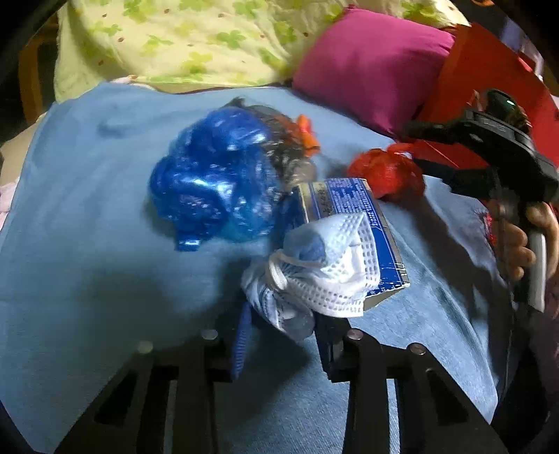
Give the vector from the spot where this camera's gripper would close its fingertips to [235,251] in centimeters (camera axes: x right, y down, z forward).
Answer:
(-3.1, -2.6, 2.3)

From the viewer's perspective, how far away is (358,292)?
3.50 inches

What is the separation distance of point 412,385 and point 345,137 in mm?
330

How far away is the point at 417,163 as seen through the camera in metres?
0.205

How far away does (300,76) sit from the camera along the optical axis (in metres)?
0.444

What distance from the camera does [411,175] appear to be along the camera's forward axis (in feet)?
0.592

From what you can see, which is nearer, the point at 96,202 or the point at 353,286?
the point at 353,286

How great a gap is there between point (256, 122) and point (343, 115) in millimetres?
348

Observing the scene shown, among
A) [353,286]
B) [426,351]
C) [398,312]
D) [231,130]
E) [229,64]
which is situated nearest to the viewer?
[426,351]

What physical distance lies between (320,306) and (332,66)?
1.623ft

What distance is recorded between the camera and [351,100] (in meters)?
0.357

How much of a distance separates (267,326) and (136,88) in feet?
1.697

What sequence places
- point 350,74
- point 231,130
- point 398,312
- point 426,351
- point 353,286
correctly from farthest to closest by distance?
point 350,74
point 398,312
point 231,130
point 353,286
point 426,351

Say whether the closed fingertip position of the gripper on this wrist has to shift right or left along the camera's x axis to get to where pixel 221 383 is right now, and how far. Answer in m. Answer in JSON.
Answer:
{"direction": "left", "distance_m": 0.033}

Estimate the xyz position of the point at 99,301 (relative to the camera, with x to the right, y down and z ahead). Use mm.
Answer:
(-131, 45, 111)

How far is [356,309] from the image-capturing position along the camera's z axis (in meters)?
0.090

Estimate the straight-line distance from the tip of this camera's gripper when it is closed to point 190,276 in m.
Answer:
0.062

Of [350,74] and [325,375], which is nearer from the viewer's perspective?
[325,375]

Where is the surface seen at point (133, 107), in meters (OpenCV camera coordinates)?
(-0.282, -0.257, 0.284)

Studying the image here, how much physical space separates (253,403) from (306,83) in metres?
0.603

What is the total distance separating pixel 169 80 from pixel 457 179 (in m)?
0.675

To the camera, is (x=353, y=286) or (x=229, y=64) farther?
(x=229, y=64)

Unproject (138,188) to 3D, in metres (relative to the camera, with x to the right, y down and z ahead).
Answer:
(-0.144, -0.052, 0.181)

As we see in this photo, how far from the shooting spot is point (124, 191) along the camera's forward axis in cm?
17.6

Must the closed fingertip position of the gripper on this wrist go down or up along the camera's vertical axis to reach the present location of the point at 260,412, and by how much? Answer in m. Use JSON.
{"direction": "down", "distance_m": 0.062}

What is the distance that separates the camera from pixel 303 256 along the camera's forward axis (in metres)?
0.097

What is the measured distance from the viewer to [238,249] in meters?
0.155
